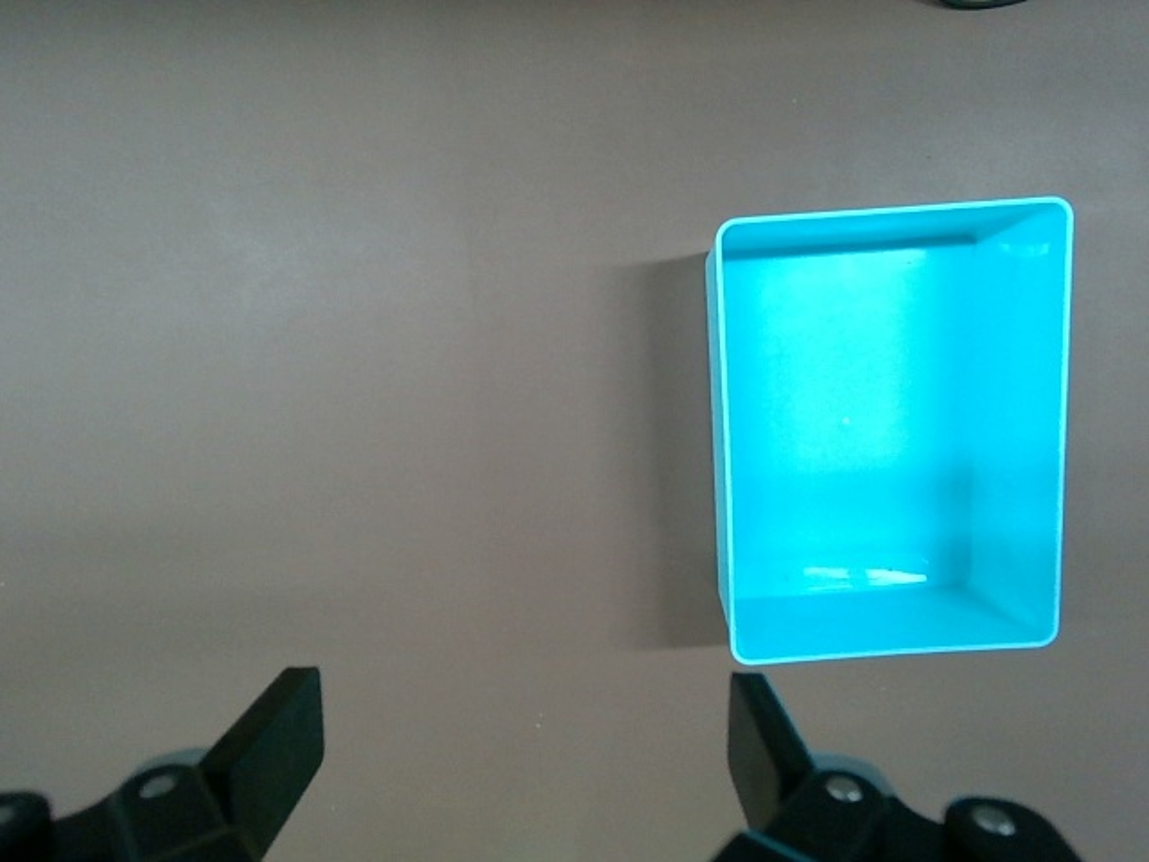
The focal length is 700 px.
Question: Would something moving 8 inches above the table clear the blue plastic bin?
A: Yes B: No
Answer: A

